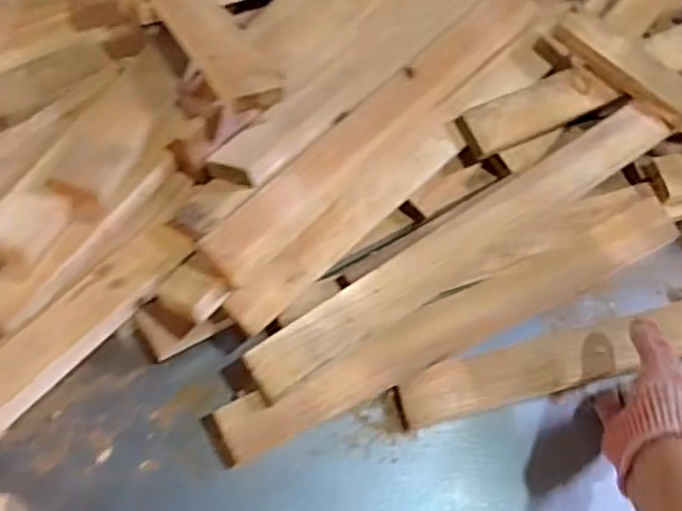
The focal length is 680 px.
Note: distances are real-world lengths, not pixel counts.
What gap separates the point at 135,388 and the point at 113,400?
0.070 feet

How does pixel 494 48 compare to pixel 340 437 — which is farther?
pixel 494 48

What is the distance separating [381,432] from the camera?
62.4 cm

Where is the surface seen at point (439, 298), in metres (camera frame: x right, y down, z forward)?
(0.090, 0.040, 0.628)

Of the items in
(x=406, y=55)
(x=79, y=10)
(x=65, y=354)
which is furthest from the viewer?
(x=79, y=10)

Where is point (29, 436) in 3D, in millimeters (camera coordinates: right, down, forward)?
(-269, 156, 588)

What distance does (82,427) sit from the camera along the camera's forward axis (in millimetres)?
596

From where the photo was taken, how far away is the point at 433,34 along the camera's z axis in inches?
28.28

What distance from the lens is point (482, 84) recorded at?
2.429 ft

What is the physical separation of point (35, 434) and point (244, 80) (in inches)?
13.94

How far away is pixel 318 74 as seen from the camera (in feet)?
2.105

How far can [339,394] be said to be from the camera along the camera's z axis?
0.596 m

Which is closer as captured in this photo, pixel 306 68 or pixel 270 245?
pixel 270 245

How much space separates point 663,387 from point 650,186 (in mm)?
318

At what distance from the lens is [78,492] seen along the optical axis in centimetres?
56.9

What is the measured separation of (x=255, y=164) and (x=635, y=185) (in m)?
0.451

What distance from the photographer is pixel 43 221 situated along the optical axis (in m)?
0.557

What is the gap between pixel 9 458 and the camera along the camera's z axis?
1.890 ft

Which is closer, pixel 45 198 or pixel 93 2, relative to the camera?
pixel 45 198

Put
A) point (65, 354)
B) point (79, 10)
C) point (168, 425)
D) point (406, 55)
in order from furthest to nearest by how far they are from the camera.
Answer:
1. point (79, 10)
2. point (406, 55)
3. point (168, 425)
4. point (65, 354)

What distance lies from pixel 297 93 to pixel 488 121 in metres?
0.207

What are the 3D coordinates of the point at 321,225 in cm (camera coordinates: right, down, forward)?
(-1.7, -2.7, 61.2)

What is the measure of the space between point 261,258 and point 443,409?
22.3 cm
